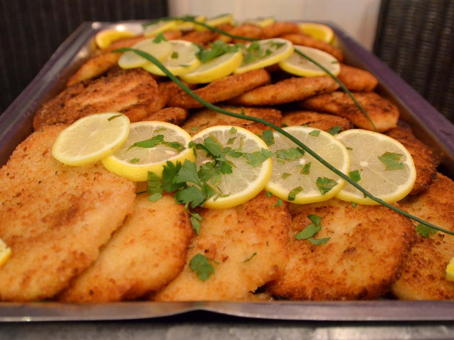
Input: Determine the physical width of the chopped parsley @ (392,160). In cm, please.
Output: About 1.3 cm.
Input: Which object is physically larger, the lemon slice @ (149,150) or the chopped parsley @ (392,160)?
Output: the lemon slice
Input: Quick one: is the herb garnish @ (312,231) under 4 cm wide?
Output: Yep
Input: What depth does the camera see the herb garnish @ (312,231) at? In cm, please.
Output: Somewhere near 35.9 cm.
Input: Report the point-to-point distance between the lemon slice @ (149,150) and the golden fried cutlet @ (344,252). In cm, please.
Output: Just about 14.1 cm.
